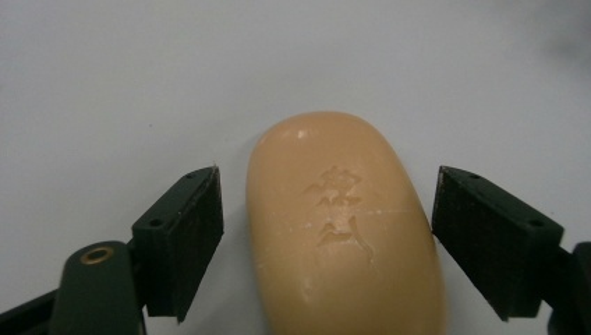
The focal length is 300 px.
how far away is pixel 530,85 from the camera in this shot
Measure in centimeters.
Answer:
Maybe 15.0 cm.
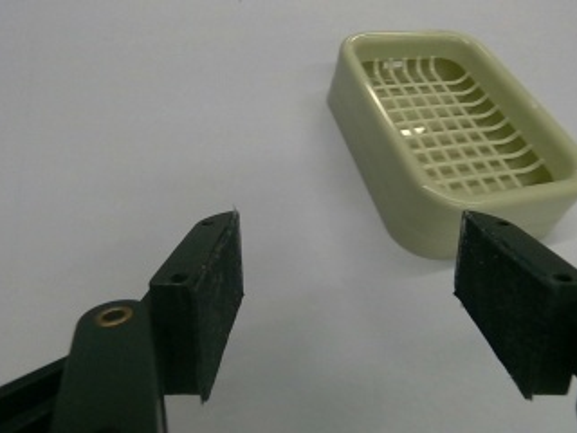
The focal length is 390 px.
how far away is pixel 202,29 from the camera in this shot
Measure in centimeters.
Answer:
Maybe 25.7 cm.
